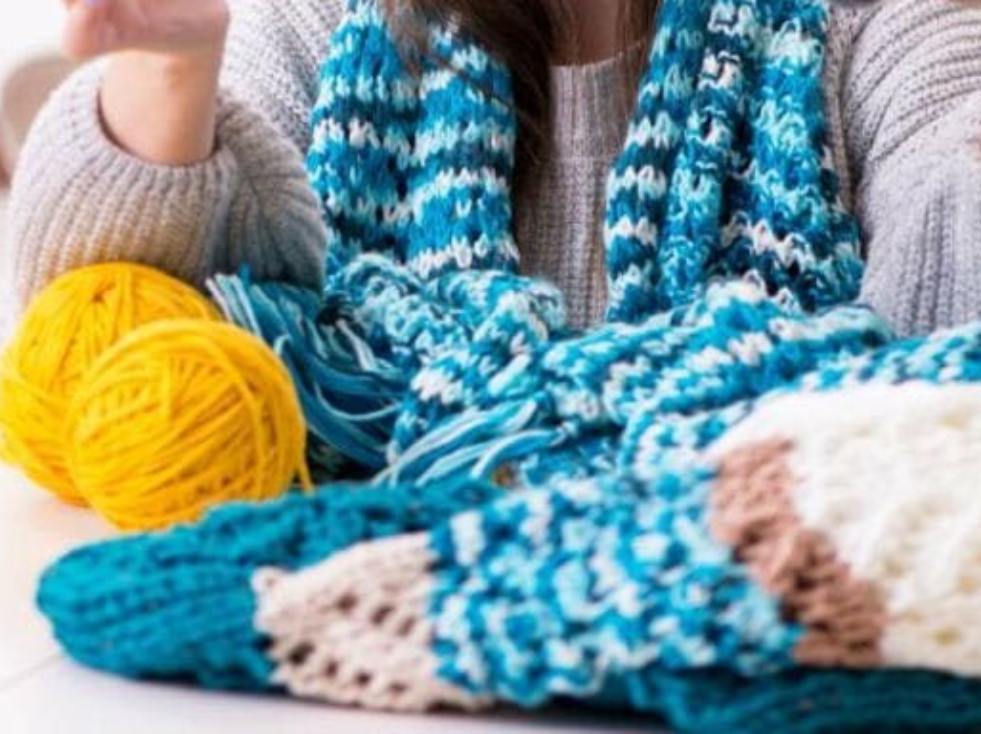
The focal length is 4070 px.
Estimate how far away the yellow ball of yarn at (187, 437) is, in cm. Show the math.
Edge pixels: (69, 428), (306, 428)
True size ≈ 9.1 cm
Size in the image = 306 − 69 = 237 px
Depth = focal length × true size / size in the image = 4070 × 9.1 / 237 = 156.3 cm
